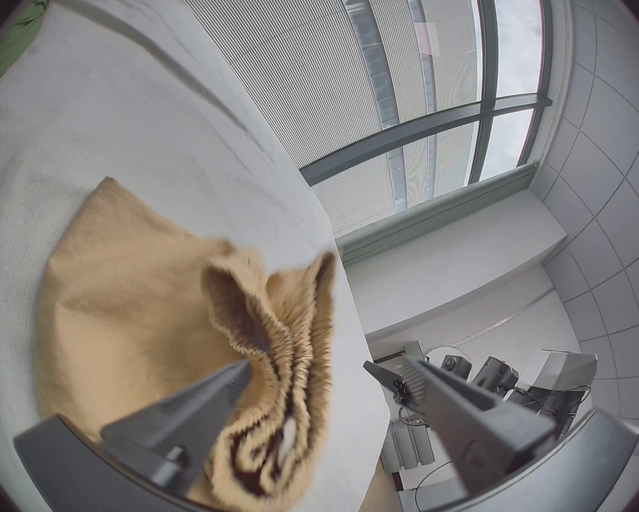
the point at (330,207) distance from lens: 1.6 metres.
the point at (397,308) / the point at (470,247) distance: 1.0 metres.
the point at (267,244) / the point at (330,207) distance: 1.3 metres.
the point at (367,209) ↔ the point at (311,220) distance: 1.0 metres.
the point at (313,192) depth: 1.4 metres.
distance from camera to the point at (311,220): 0.9 metres.
closer one (the point at (470,247), the point at (267,244)): The point at (267,244).
